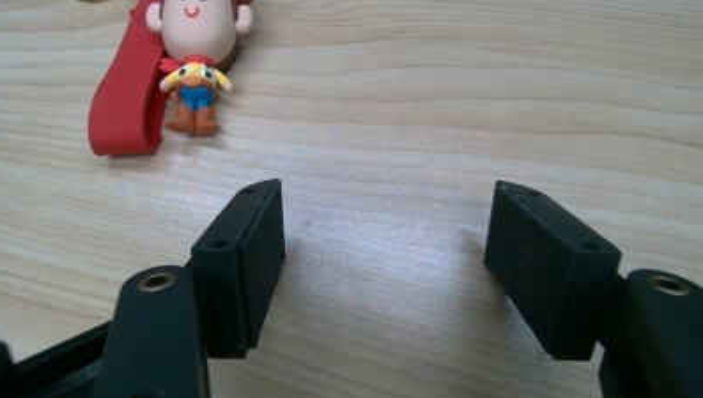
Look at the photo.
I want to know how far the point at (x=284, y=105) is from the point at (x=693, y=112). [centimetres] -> 14.4 centimetres
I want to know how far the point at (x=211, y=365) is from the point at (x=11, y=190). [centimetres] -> 8.7 centimetres
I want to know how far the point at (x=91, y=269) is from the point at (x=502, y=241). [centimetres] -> 10.8 centimetres
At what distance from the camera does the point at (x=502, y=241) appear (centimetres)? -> 8.7 centimetres
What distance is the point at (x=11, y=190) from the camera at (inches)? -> 4.7 inches
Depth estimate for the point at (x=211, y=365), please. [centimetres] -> 9.4 centimetres
